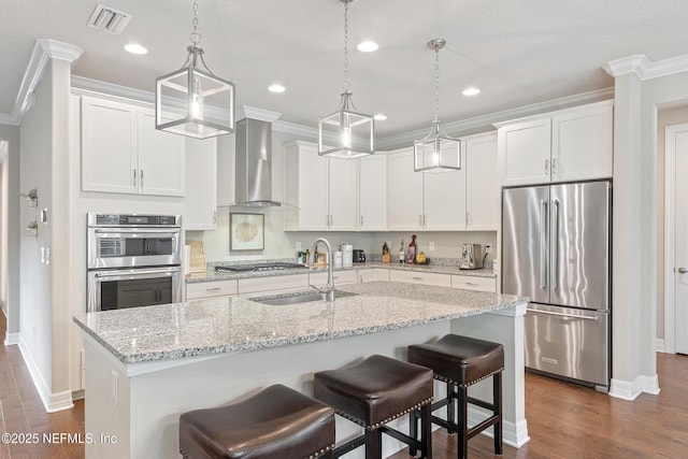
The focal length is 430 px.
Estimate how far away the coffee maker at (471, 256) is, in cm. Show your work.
Opposite edges: (471, 243), (471, 269)
Real span ≈ 31.0 cm
Span in pixels = 269 - 243 = 26 px
Depth = focal length · real span / span in pixels = 430 · 31.0 / 26 = 512.7 cm
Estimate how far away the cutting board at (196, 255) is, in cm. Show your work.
Opposite edges: (195, 240), (196, 273)
Real span ≈ 34.8 cm
Span in pixels = √((196 - 195)² + (273 - 240)²) = 33 px
Depth = focal length · real span / span in pixels = 430 · 34.8 / 33 = 453.5 cm
